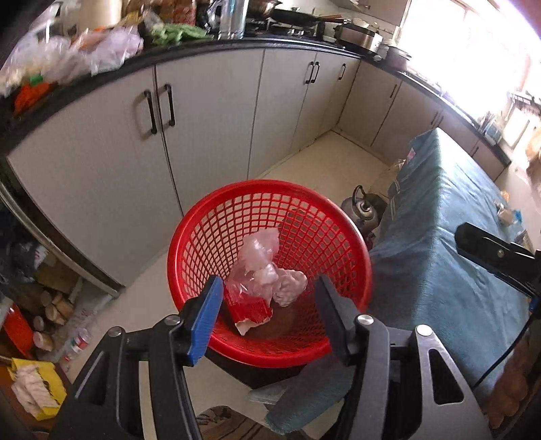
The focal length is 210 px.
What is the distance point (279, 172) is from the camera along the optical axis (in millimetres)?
1219

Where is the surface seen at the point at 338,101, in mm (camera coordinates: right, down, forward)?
(514, -917, 1284)

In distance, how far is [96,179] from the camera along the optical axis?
14.48 inches

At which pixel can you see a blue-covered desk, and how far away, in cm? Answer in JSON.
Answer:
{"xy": [446, 243], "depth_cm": 15.6}

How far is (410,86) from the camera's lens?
986mm

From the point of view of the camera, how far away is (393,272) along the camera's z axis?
0.180 meters

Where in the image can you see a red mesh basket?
(270, 203)

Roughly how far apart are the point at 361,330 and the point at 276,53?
0.816 meters

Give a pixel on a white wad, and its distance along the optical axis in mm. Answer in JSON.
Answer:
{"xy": [290, 287], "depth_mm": 305}

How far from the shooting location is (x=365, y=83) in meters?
1.201

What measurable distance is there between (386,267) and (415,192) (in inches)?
7.75

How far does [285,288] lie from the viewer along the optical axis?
30.4 centimetres

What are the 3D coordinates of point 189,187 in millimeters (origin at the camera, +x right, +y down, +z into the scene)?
(-286, -139, 708)

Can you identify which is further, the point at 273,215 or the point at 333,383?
the point at 273,215

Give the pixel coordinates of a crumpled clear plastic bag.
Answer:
[260,260]

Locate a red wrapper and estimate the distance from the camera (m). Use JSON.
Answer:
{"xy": [250, 309], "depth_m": 0.290}

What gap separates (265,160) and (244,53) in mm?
625

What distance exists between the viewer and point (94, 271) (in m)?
0.513

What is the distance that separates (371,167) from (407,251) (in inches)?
59.06

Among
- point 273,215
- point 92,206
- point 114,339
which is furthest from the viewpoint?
point 92,206

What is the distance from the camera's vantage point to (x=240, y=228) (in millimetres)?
279

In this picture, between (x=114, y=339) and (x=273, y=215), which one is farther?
(x=273, y=215)
